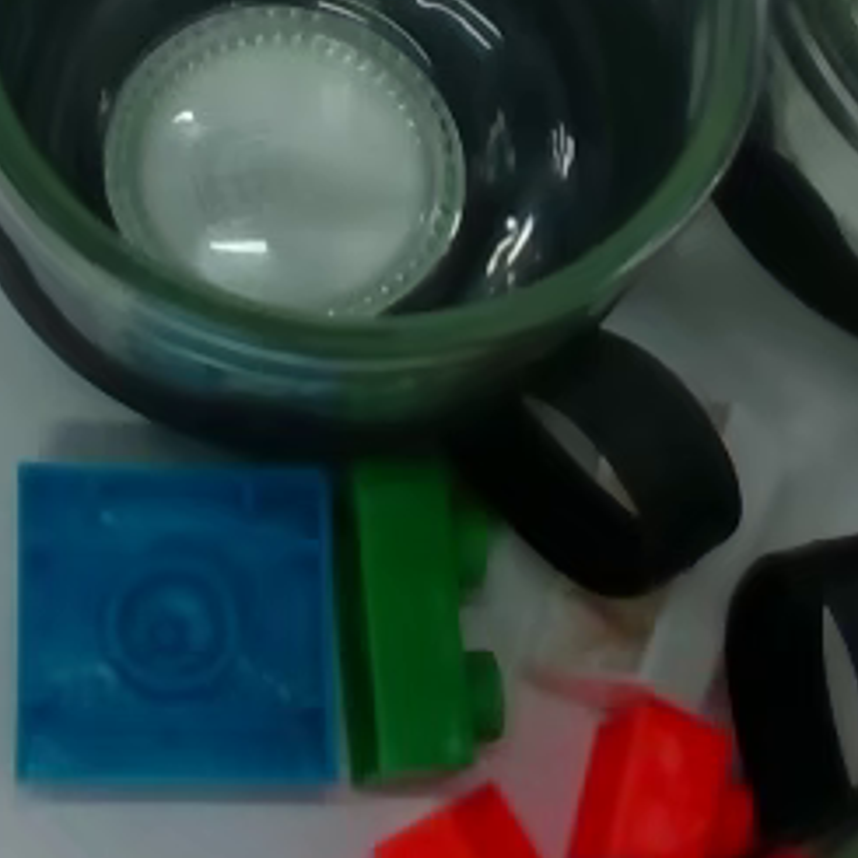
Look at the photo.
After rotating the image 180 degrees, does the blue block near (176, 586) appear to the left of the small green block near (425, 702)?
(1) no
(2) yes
1
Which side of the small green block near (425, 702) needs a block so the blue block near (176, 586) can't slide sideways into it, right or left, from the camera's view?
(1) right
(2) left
2
